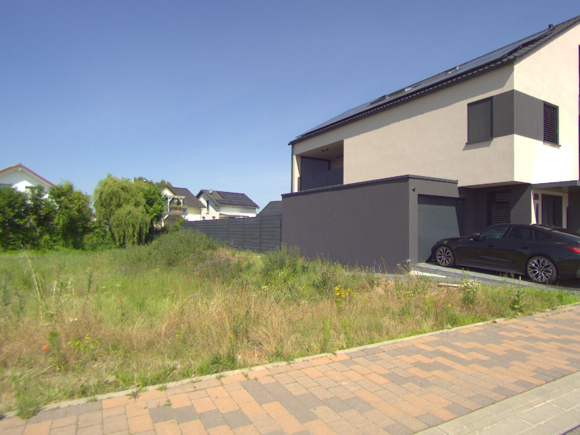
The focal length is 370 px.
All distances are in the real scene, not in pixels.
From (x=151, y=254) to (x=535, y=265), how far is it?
21.8m

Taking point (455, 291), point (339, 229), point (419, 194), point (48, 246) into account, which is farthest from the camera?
point (48, 246)

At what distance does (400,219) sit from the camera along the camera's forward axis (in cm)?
1214

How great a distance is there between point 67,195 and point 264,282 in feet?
92.2

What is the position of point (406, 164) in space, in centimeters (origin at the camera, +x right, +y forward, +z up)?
(475, 1514, 208)

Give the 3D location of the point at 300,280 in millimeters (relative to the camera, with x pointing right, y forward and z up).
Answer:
(364, 13199, -2128)

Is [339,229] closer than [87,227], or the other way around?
[339,229]

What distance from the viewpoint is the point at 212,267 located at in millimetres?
19007

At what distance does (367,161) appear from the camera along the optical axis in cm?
1715

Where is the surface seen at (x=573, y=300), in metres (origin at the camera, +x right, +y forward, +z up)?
(5.42, 7.03, -1.52)

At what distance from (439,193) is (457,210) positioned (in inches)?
52.5

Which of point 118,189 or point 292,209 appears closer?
point 292,209

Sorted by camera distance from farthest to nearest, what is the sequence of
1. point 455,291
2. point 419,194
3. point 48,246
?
point 48,246 → point 419,194 → point 455,291

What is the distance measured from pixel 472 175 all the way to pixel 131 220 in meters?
29.8

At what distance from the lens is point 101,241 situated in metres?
36.1

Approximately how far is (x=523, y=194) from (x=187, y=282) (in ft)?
44.3

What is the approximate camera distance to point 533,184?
1197cm

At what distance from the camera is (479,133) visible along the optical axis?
12516 mm

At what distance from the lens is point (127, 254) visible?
25989 millimetres

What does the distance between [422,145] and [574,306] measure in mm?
9000

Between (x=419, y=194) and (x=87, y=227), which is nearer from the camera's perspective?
(x=419, y=194)

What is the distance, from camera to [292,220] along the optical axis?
58.8 ft

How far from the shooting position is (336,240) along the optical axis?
49.3 ft
